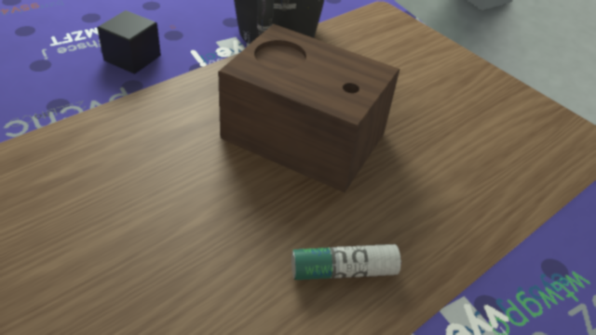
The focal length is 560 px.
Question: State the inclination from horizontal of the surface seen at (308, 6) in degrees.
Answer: 84 degrees

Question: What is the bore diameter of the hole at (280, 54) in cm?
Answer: 2.9 cm

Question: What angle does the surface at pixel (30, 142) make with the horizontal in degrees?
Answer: 0 degrees

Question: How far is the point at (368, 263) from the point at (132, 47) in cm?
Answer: 20.7 cm

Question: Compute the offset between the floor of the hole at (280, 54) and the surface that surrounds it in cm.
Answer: 0.4 cm

